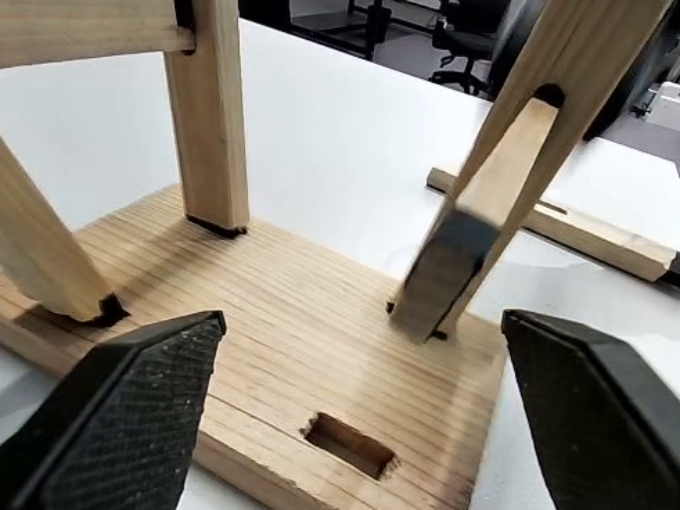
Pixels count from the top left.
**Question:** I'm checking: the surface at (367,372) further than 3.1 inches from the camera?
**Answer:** yep

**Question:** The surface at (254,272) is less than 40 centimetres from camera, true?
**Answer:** yep

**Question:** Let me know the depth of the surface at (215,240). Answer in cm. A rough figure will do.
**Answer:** 23 centimetres

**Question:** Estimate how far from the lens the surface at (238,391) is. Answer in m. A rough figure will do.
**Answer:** 0.16 metres

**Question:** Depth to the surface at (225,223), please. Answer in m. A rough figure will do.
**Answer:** 0.23 metres

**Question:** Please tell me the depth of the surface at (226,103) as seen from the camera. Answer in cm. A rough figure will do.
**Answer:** 20 centimetres

